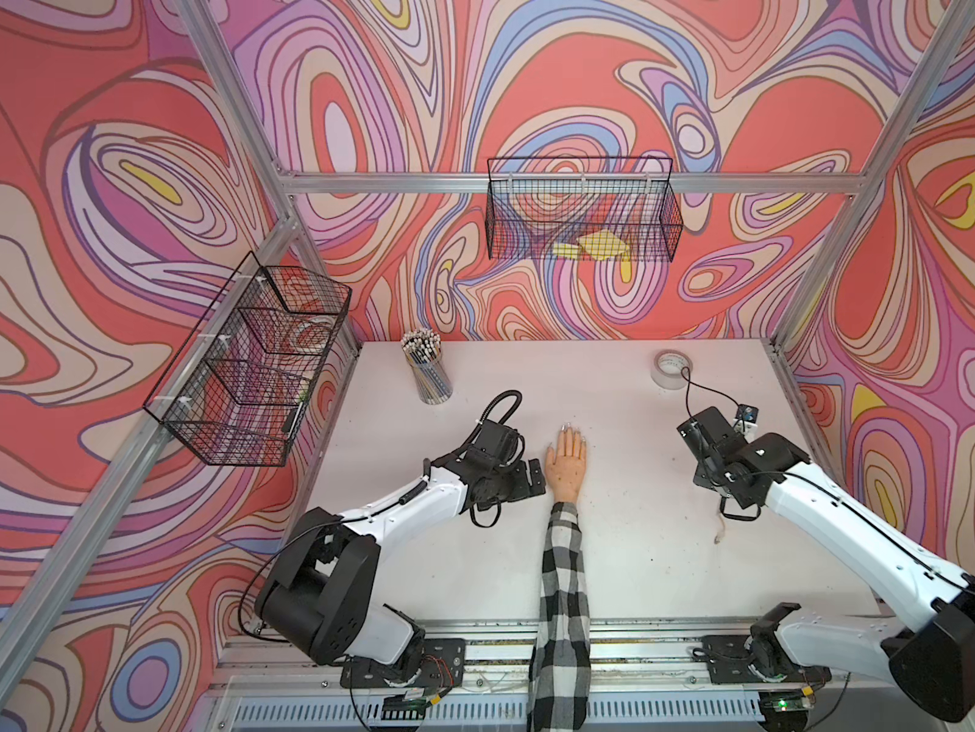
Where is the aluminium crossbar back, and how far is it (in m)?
(289, 182), 0.895 m
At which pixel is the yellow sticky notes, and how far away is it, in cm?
(604, 245), 93.1 cm
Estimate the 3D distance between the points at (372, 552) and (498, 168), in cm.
77.9
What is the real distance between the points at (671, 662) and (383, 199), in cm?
105.6
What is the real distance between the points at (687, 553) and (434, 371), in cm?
66.0
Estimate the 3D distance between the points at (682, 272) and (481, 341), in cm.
56.4
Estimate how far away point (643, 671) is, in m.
0.746
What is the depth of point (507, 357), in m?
1.253
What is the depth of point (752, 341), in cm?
126.4
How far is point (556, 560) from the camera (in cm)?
81.1
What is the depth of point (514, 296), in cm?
116.0
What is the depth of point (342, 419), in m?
1.082
